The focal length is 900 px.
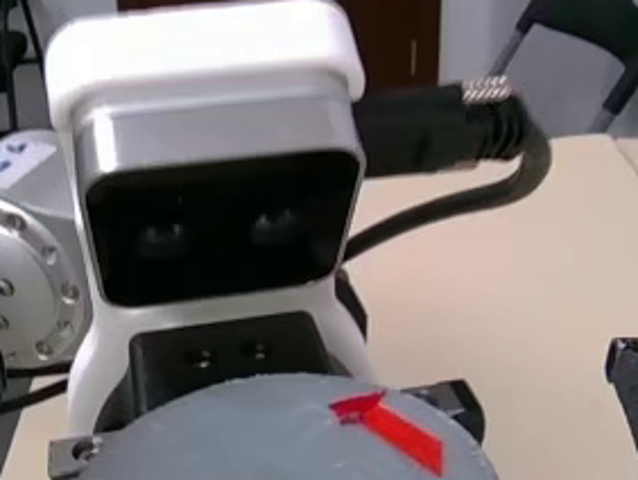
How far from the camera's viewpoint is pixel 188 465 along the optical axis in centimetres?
9.0

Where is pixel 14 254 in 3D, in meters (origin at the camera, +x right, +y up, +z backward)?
(-0.083, -0.004, -0.238)

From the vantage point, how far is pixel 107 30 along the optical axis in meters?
0.129

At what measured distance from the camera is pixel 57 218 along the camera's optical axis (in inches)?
9.45

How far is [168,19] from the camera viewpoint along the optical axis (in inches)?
5.17

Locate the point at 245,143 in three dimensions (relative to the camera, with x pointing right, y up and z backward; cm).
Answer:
(-1.0, 1.3, -12.4)

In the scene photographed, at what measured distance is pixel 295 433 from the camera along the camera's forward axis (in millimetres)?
93

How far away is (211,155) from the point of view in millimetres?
123

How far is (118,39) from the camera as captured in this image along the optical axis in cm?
12.7

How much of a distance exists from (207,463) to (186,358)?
60mm

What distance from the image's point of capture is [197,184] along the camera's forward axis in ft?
0.414

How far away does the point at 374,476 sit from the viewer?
0.089m

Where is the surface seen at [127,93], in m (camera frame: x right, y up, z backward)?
(-0.027, 0.020, -0.125)
